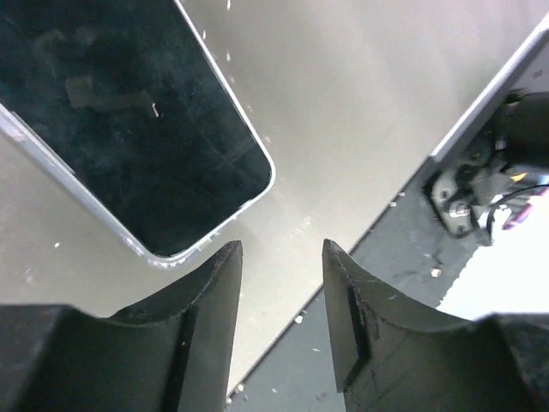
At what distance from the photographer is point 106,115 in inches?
4.99

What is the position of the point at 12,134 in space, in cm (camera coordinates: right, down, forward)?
(-9.9, -2.7, 12.4)

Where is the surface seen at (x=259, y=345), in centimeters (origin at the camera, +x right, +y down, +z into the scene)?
(-1.2, 8.5, 20.4)

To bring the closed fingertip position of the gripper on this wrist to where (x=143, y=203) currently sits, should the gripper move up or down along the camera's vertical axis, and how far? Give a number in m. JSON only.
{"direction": "up", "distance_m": 0.020}

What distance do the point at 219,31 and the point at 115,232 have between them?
102mm

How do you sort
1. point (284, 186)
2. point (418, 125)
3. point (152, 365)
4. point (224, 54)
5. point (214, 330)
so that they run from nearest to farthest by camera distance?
point (152, 365) < point (214, 330) < point (224, 54) < point (284, 186) < point (418, 125)

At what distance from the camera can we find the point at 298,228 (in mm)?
200

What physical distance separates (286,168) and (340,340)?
0.102 m

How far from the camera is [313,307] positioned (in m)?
0.219

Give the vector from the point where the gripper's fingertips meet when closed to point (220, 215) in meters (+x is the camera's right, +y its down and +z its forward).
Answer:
(-0.029, -0.015, 0.012)

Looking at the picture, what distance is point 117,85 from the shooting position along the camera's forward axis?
0.411ft

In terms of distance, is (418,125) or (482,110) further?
(482,110)

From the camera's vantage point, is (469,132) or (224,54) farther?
(469,132)

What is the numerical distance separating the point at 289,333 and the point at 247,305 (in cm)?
4.0

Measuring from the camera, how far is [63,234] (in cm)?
13.9

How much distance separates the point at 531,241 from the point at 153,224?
393mm

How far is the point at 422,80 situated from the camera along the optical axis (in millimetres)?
225

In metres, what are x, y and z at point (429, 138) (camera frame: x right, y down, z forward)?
(0.109, -0.049, 0.242)

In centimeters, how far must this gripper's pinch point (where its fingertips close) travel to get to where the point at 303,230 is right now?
5.5

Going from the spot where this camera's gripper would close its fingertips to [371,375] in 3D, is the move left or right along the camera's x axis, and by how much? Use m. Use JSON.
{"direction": "right", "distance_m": 0.019}

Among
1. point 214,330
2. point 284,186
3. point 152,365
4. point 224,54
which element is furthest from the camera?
point 284,186

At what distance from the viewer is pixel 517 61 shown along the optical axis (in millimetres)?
273

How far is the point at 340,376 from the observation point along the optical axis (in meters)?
0.108

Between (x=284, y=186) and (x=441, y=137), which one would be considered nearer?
(x=284, y=186)

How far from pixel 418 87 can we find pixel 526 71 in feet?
0.397

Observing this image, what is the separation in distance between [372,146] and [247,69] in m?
0.096

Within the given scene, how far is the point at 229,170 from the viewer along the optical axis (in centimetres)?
15.4
